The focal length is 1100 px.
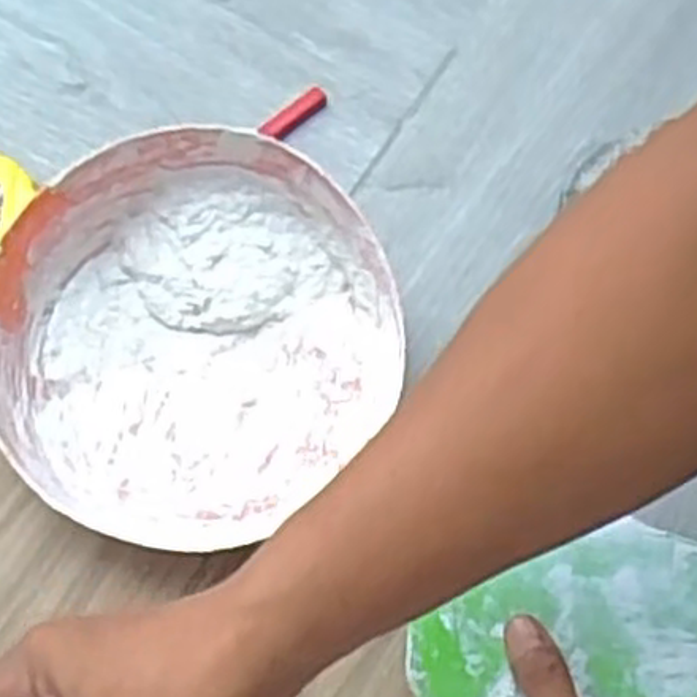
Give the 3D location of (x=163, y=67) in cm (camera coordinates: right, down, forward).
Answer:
(-10.8, -16.0, 65.7)

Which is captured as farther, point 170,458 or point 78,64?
point 78,64

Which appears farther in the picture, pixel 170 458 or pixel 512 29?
pixel 512 29

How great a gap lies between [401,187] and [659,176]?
28.3 centimetres

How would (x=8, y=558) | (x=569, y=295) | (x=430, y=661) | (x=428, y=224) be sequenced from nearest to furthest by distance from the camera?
(x=569, y=295) → (x=430, y=661) → (x=8, y=558) → (x=428, y=224)

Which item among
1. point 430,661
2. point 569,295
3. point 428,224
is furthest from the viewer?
point 428,224

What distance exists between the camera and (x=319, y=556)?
0.364 metres

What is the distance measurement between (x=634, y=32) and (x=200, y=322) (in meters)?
0.307

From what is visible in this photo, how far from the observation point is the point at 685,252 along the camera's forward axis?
1.144 feet

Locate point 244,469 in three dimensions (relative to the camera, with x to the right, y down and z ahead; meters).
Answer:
(-0.055, 0.064, 0.570)

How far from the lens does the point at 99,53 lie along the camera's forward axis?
660 mm

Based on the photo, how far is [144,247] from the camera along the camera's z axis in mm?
597

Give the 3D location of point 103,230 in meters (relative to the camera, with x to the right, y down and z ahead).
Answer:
(-0.132, -0.062, 0.597)

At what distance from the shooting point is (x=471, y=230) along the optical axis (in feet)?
2.036

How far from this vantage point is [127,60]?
0.658 meters

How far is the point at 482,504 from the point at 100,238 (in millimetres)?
316

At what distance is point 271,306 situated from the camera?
590 millimetres

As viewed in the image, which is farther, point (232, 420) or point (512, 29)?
point (512, 29)

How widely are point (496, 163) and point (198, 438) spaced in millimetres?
229

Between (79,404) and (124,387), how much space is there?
0.025m

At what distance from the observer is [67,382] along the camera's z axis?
0.583 meters

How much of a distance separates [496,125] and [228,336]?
0.198 m

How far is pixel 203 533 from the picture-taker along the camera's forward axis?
1.819 ft
